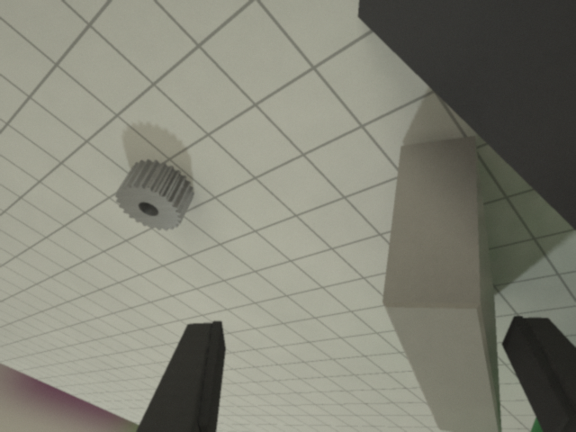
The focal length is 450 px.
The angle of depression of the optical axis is 37 degrees.
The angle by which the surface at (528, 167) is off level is 55 degrees.
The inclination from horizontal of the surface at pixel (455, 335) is 0 degrees.
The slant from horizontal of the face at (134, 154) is 0 degrees.
